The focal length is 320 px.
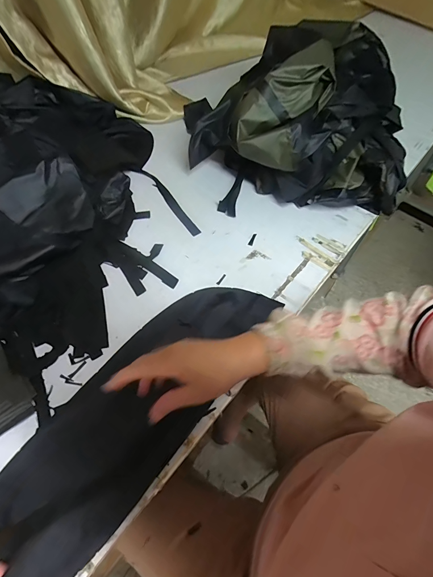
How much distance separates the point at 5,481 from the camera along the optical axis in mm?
434

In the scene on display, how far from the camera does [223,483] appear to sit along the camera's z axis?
107.0 centimetres

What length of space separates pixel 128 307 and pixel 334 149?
52.7cm

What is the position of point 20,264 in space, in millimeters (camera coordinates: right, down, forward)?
(-338, -41, 545)

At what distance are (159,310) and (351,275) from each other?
120.0cm

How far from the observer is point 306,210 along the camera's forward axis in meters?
0.709

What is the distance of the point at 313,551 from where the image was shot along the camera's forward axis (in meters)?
0.254

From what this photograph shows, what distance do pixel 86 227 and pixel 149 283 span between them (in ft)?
0.553

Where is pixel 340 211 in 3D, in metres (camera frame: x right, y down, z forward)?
(0.278, -0.172, 0.709)

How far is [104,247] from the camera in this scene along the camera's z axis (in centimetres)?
63.0

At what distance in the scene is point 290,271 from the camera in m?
0.630

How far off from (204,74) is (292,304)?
0.927m

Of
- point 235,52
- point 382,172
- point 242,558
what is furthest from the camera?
point 235,52

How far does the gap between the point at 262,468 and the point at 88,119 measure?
1180 millimetres

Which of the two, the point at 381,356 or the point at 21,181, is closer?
the point at 381,356

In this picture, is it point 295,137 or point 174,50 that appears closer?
point 295,137

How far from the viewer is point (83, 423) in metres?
0.470

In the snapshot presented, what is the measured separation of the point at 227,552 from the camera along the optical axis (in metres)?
0.429

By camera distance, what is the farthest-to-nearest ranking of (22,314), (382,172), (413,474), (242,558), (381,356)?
1. (382,172)
2. (22,314)
3. (242,558)
4. (381,356)
5. (413,474)

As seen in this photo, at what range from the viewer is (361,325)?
1.136 feet

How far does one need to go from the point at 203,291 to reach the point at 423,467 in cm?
42.3

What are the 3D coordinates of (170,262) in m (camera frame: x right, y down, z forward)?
(-0.090, -0.051, 0.623)

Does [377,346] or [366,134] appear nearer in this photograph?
[377,346]
